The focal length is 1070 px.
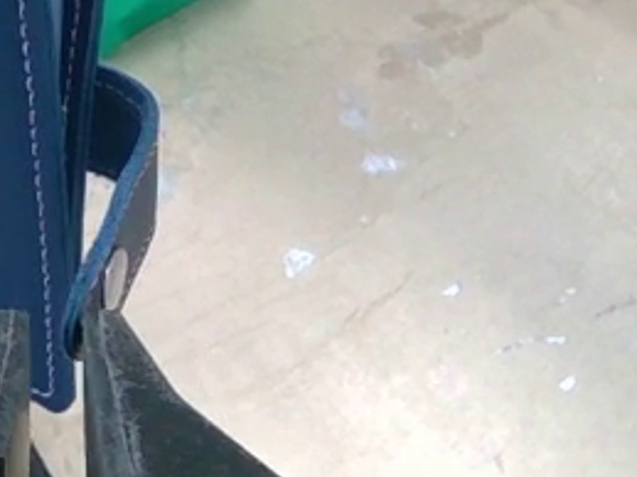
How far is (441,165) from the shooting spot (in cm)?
59.1

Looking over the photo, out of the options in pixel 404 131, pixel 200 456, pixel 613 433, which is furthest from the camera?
pixel 404 131

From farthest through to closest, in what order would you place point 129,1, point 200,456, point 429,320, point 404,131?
point 129,1, point 404,131, point 429,320, point 200,456

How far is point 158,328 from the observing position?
600 millimetres

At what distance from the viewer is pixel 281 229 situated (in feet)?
1.986

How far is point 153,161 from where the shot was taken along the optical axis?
0.176 meters

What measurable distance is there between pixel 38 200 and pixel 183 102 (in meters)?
0.515

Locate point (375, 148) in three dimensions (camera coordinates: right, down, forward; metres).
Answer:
(0.028, -0.049, 0.610)

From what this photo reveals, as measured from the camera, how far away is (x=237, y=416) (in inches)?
22.01

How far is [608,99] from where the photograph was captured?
57.9cm

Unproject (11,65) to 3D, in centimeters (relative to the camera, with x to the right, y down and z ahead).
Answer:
(-4.6, -2.6, 15.4)

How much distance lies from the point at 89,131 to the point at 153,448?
8.6cm

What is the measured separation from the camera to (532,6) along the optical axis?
0.621 meters

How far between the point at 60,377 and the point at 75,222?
0.034 m

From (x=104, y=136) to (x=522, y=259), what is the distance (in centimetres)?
39.9

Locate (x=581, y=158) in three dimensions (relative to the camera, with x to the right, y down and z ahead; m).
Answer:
(0.124, -0.040, 0.567)

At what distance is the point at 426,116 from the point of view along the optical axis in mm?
609

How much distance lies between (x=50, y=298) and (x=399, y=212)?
41.7cm

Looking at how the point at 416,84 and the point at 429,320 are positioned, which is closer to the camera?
the point at 429,320

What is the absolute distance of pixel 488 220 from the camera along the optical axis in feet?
1.859

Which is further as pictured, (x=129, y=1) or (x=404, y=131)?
(x=129, y=1)

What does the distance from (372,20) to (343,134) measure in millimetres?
78
